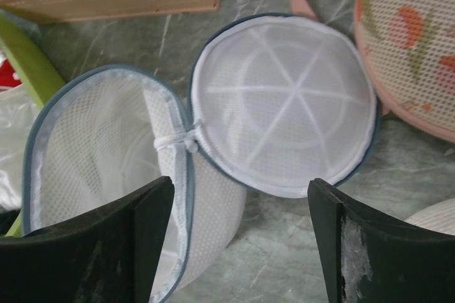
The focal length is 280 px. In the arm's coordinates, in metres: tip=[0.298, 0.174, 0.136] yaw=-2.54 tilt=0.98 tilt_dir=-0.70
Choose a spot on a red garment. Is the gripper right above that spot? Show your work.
Red garment: at (2, 78)
Going straight down, the gripper lands at: (275, 179)
Gap right in the image ~ -0.378 m
Gap up in the image ~ 0.127 m
Image right, in the arm's axes = (cos(yaw), sin(yaw)) = (cos(-2.54), sin(-2.54)) = (-0.824, -0.566)
Image up, in the arm's axes = (-sin(yaw), cos(yaw)) = (0.566, -0.824)
Move = gap right * image right + gap up * image up = -0.378 * (-0.824, -0.566) + 0.127 * (0.566, -0.824) = (0.383, 0.109) m
New position = tip + move = (0.298, 0.174) + (0.383, 0.109) = (0.681, 0.283) m
Distance to move = sqrt(0.383**2 + 0.109**2) = 0.398 m
Lined up (within 0.02 m)? 0.398 >= 0.02, so no
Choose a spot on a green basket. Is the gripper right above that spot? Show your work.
Green basket: at (42, 80)
Going straight down, the gripper lands at: (275, 179)
Gap right in the image ~ -0.299 m
Gap up in the image ~ 0.116 m
Image right, in the arm's axes = (cos(yaw), sin(yaw)) = (cos(-2.54), sin(-2.54)) = (-0.824, -0.566)
Image up, in the arm's axes = (-sin(yaw), cos(yaw)) = (0.566, -0.824)
Move = gap right * image right + gap up * image up = -0.299 * (-0.824, -0.566) + 0.116 * (0.566, -0.824) = (0.312, 0.074) m
New position = tip + move = (0.298, 0.174) + (0.312, 0.074) = (0.610, 0.248) m
Distance to move = sqrt(0.312**2 + 0.074**2) = 0.321 m
Lined up (within 0.02 m)? 0.321 >= 0.02, so no
